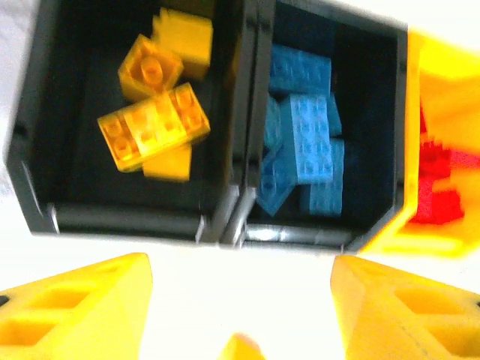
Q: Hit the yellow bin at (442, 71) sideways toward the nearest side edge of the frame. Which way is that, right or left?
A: Right.
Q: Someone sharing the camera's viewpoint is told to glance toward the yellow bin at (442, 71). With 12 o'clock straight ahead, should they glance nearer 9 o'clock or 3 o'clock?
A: 3 o'clock.
